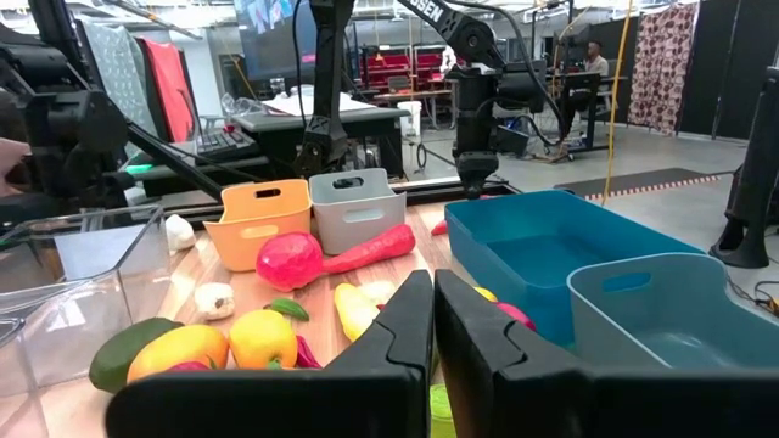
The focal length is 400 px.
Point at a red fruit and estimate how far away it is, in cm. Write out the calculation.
Pixel: (290, 257)
Endpoints: (257, 272), (321, 250)
Size in the image = sqrt((321 - 257)^2 + (272 - 250)^2) = 68 px
Actual size: about 8.0 cm
Distance from the camera = focal length * actual size / size in the image = 400 * 8.0 / 68 = 47.1 cm
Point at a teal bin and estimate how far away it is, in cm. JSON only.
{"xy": [528, 236], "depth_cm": 60.1}
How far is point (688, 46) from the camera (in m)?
5.205
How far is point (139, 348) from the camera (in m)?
0.320
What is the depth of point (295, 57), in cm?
118.5
